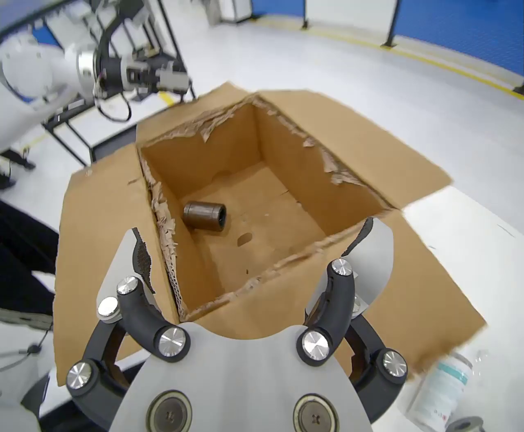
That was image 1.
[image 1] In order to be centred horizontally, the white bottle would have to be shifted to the left.
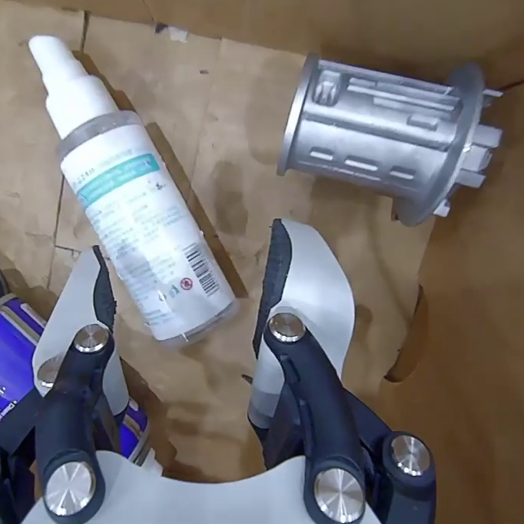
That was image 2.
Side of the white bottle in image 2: left.
